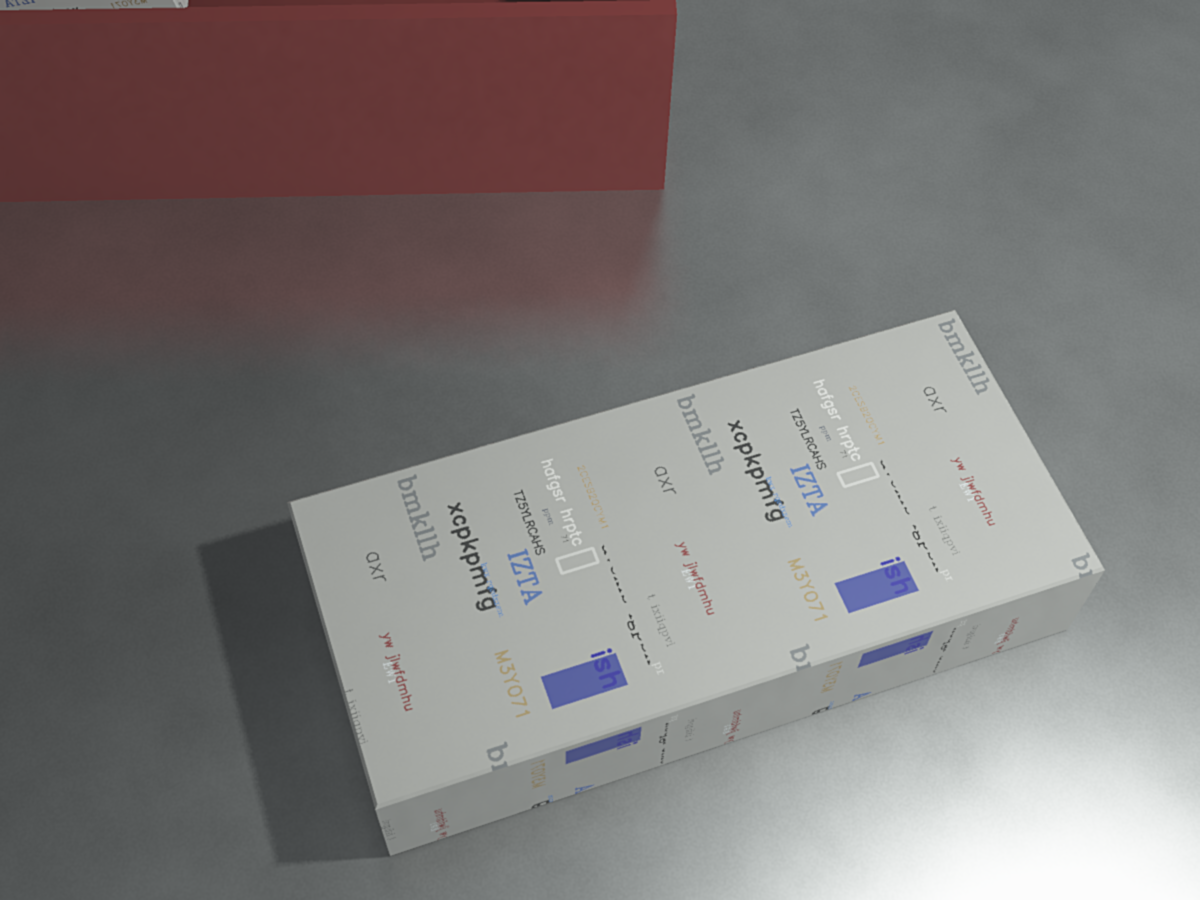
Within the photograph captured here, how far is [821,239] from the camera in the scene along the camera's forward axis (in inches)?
19.85

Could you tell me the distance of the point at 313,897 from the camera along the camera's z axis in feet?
1.292

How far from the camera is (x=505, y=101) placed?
1.565ft

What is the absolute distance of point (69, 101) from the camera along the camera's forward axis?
0.470 m

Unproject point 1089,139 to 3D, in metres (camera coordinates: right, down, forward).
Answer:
(0.162, -0.103, 0.528)

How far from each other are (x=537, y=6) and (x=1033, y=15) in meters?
0.202

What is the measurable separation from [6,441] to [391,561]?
0.137 m

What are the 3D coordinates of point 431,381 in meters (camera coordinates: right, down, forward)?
(-0.050, -0.020, 0.474)

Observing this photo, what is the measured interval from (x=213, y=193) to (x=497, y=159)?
0.301 feet

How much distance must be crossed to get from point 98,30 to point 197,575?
15.5 centimetres

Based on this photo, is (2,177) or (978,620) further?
(2,177)

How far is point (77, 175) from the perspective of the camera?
1.633ft

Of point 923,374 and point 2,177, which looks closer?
point 923,374

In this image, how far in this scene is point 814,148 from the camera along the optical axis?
52.4cm

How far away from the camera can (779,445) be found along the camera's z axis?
0.421m

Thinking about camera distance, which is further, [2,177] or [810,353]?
[2,177]

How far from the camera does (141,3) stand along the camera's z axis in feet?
1.707

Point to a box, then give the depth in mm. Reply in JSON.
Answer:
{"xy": [683, 574], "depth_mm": 401}
